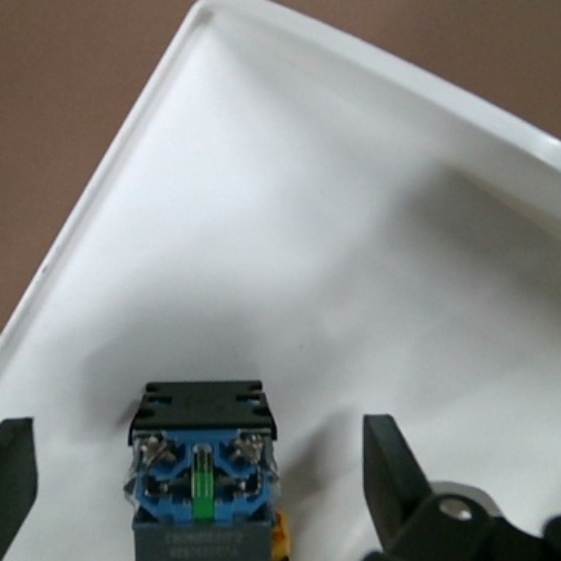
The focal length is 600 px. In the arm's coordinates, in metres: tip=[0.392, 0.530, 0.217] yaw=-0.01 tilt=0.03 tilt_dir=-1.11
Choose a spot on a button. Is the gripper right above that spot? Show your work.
Button: at (201, 478)
Spot straight below the gripper: (198, 429)
Gap right in the picture ≈ 0.001 m
Gap up in the picture ≈ 0.001 m
Picture right, in the arm's axes = (cos(yaw), sin(yaw)) = (cos(-0.01), sin(-0.01)) = (1.000, -0.010)
Picture up, in the arm's axes = (-sin(yaw), cos(yaw)) = (0.010, 1.000)
Move = gap right × picture right + gap up × picture up = 0.001 × (1.000, -0.010) + 0.001 × (0.010, 1.000) = (0.001, 0.001) m
Goal = tip + move = (0.392, 0.530) + (0.001, 0.001) = (0.393, 0.531) m
Length of the move = √(0.001² + 0.001²) = 0.001 m
Lined up (within 0.02 m)? 0.001 < 0.02, so yes
